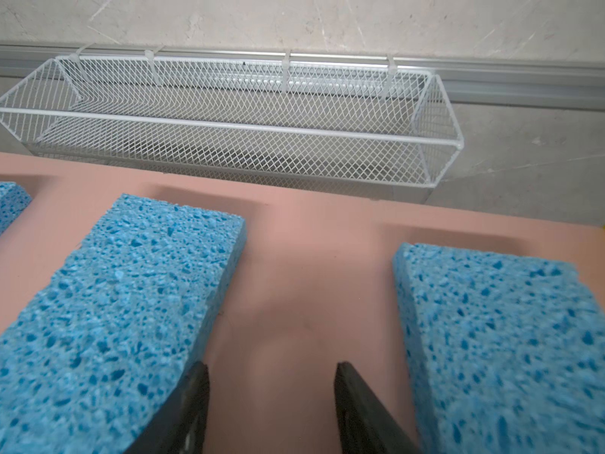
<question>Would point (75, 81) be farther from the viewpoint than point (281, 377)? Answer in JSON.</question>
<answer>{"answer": true}</answer>
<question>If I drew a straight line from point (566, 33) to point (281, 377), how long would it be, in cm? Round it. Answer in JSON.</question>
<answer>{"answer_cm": 37}</answer>
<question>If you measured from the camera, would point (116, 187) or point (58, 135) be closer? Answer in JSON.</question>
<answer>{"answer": "point (116, 187)"}</answer>
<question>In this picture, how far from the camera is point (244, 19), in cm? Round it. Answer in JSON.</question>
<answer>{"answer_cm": 26}</answer>
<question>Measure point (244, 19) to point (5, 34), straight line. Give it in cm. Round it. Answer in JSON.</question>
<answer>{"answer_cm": 32}</answer>
